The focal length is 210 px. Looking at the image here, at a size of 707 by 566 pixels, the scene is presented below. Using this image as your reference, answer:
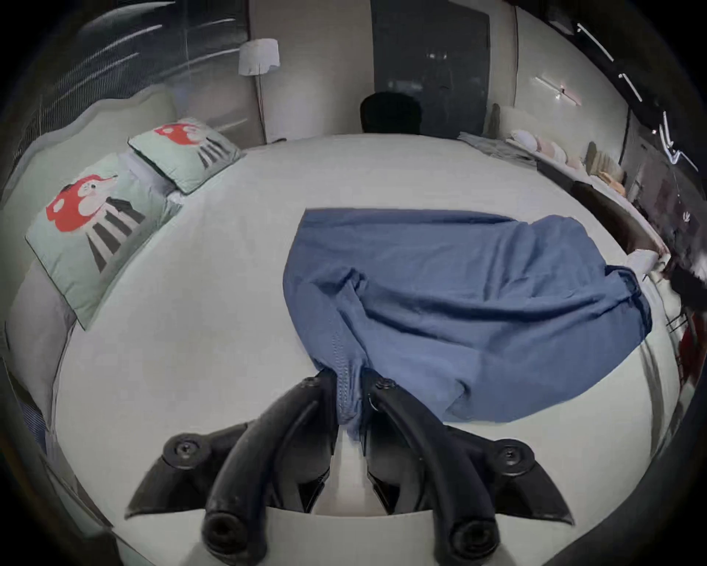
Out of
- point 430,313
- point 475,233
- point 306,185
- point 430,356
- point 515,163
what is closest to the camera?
point 430,356

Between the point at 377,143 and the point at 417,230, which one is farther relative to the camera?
the point at 377,143

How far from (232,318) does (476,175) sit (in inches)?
25.35

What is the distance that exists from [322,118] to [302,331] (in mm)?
2566

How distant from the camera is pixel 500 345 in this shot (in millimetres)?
157

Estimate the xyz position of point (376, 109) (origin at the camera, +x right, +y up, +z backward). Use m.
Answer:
(0.174, 1.347, -1.262)

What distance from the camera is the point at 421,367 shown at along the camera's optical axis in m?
0.15

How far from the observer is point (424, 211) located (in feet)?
1.02

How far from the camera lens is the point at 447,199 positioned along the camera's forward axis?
35.7 cm

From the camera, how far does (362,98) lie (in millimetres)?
1742

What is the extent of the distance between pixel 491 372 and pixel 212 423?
24.5 cm

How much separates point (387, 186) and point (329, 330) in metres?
0.34

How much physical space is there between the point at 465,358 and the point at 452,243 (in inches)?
6.19

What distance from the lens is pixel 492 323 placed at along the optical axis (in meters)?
0.17

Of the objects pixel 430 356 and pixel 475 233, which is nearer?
pixel 430 356

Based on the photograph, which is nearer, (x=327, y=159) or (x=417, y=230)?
(x=417, y=230)

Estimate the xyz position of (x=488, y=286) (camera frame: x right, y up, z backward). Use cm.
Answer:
(14.8, -0.5, -20.1)

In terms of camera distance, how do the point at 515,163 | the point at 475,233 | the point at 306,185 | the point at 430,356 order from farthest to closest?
the point at 515,163
the point at 306,185
the point at 475,233
the point at 430,356

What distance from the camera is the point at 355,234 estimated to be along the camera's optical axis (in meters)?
0.28

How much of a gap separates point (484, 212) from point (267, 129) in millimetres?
2620

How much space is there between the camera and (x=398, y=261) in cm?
23.5

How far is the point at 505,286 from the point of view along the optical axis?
0.20 metres

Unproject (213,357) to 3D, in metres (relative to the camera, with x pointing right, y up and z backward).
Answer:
(-0.140, -0.075, -0.170)
